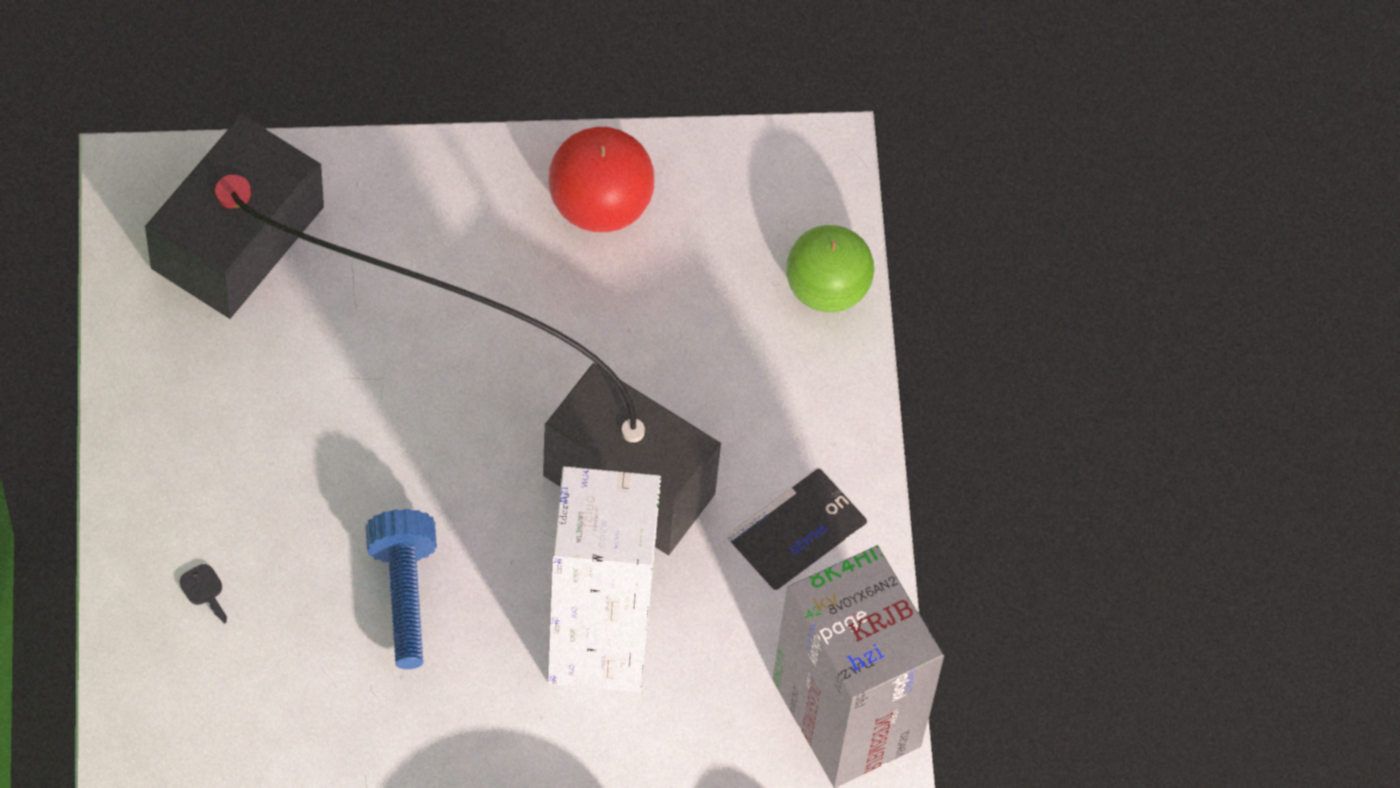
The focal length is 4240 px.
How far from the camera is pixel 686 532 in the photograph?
2.95 m

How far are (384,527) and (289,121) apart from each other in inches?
42.27

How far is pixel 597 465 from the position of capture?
2.89 metres

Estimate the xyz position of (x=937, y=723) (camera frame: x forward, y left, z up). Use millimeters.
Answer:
(3656, -205, -284)

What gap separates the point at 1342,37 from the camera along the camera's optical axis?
3.99m

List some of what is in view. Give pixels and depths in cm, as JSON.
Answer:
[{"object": "key", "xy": [203, 588], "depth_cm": 291.0}, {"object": "box", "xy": [856, 666], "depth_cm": 273.9}]

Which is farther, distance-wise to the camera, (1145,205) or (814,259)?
(1145,205)

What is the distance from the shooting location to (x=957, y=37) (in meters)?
3.97

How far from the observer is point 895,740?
284.5 centimetres

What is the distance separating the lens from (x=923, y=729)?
285.5cm

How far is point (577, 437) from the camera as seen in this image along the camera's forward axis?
2885mm

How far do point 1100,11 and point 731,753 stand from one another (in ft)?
4.32

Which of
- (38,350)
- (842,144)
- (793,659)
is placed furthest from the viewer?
(38,350)

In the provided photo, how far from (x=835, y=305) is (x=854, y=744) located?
351mm

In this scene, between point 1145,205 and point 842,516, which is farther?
point 1145,205

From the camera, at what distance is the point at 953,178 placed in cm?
390.2

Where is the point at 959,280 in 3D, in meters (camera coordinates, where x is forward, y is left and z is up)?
(3.854, -0.236, 0.103)

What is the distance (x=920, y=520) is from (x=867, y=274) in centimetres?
77.2
